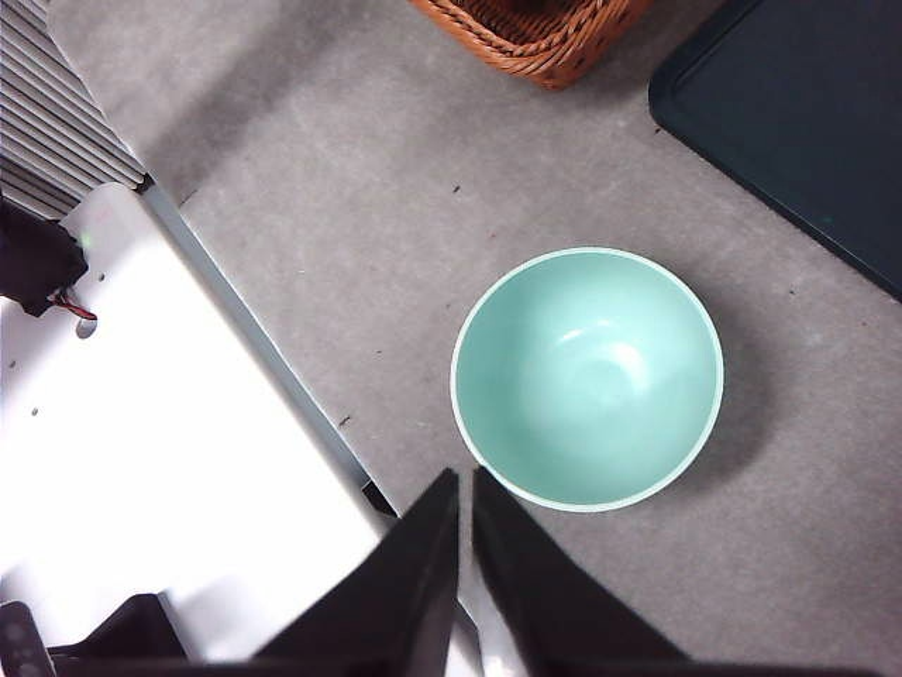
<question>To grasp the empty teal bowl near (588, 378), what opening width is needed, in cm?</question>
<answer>11.6</answer>
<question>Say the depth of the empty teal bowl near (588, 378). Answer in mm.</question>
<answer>328</answer>
